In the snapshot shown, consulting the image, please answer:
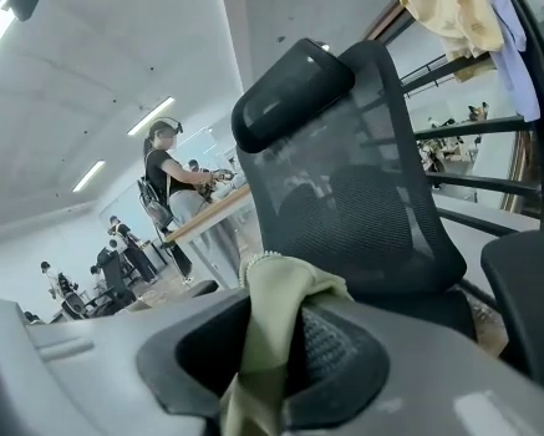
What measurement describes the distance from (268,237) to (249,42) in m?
2.419

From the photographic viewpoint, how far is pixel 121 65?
209.2 centimetres

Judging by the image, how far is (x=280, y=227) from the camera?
0.508m

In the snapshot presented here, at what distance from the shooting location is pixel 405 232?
0.315 meters

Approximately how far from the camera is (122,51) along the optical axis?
184.3cm

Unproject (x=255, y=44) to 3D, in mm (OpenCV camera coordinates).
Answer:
(-331, -3694, 3020)

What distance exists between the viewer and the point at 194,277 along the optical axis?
93.46 inches

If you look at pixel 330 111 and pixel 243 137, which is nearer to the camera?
pixel 330 111

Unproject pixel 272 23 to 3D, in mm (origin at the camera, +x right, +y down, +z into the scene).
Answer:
(25, -3791, 2547)

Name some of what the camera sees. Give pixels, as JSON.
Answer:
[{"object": "fabric", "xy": [264, 356]}]

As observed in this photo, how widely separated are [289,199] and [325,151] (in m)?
0.154

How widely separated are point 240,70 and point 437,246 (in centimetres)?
303.3

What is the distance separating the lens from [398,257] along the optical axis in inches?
13.16

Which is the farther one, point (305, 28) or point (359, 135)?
point (305, 28)

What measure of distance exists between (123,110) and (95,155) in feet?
5.297

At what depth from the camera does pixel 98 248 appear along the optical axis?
415.1 centimetres

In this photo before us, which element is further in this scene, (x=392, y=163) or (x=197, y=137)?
(x=197, y=137)

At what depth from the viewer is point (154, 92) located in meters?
3.367
